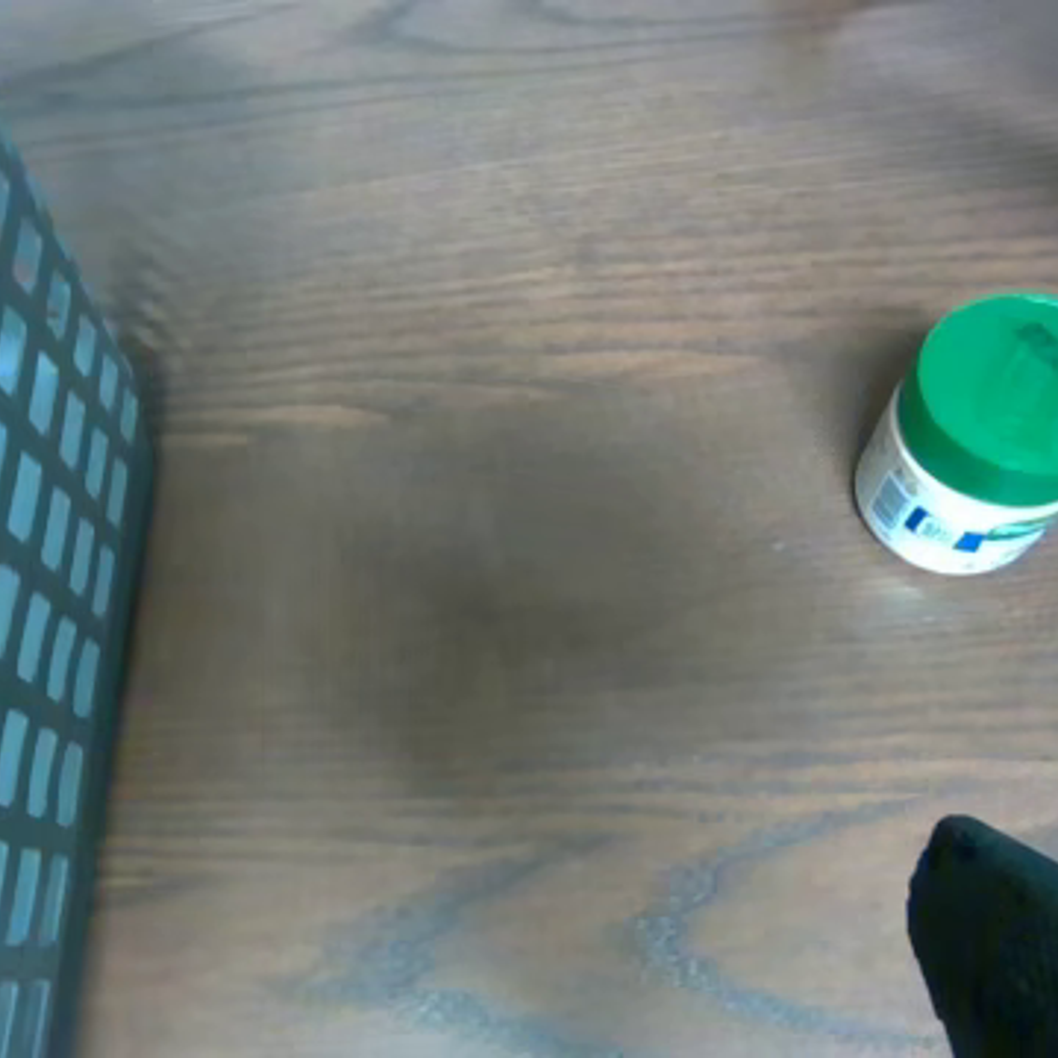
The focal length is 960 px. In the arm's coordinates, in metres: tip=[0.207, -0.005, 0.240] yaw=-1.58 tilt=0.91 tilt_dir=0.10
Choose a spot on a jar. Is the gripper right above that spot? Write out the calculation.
Jar: at (1012, 415)
Where the gripper would land: (538, 954)
Offset right in the image ≈ 0.152 m
Offset up in the image ≈ 0.146 m
Image right, in the arm's axes = (cos(yaw), sin(yaw)) = (cos(-1.58), sin(-1.58)) = (-0.009, -1.000)
Image up, in the arm's axes = (-sin(yaw), cos(yaw)) = (1.000, -0.009)
Move = offset right * image right + offset up * image up = 0.152 * (-0.009, -1.000) + 0.146 * (1.000, -0.009) = (0.145, -0.153) m
New position = tip + move = (0.207, -0.005) + (0.145, -0.153) = (0.352, -0.158) m
Length of the move = sqrt(0.145^2 + (-0.153)^2) = 0.211 m
Lined up (within 0.02 m)? 0.211 >= 0.02, so no
